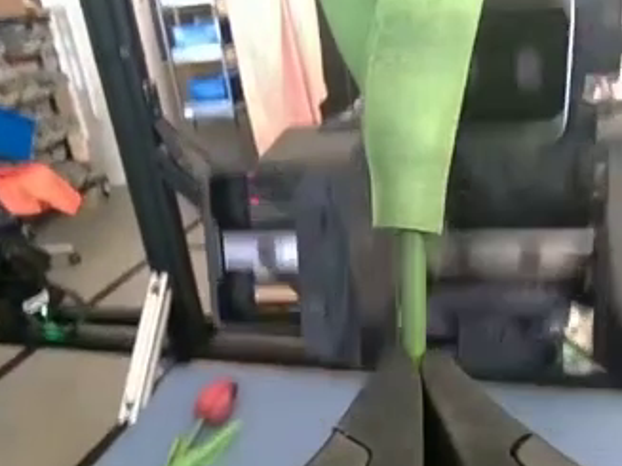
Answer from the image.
depth from camera for the leaf at (419, 86)
[1] 0.381 m
[2] 0.198 m
[3] 0.053 m
[4] 0.103 m
-> [4]
depth from camera for the point at (212, 349)
[1] 0.692 m
[2] 0.478 m
-> [1]
depth from camera for the point at (0, 46)
[1] 8.210 m
[2] 3.879 m
-> [2]
depth from camera for the point at (50, 413)
[1] 1.481 m
[2] 2.158 m
-> [2]
depth from camera for the point at (113, 25)
[1] 0.573 m
[2] 1.204 m
[3] 0.273 m
-> [1]
